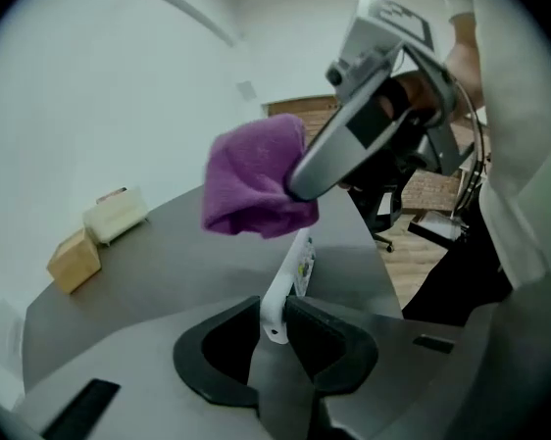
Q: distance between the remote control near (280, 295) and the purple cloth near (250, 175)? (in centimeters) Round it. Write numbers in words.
eight centimetres
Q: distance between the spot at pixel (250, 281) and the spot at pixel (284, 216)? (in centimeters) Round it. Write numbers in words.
twelve centimetres
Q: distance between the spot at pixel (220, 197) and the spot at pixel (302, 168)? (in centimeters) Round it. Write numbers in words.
six centimetres
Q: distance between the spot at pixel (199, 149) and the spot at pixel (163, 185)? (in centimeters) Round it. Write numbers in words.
thirty-six centimetres
